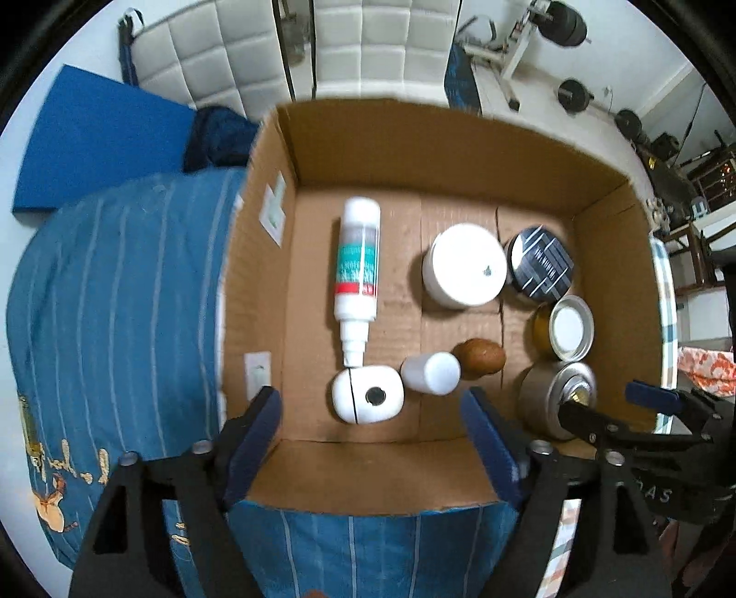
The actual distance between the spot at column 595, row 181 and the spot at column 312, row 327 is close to 0.317 m.
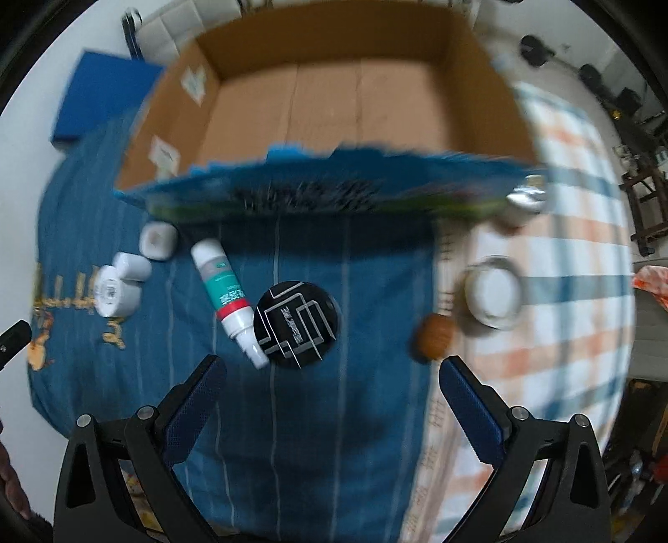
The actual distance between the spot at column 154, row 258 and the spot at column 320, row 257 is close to 0.211 m.
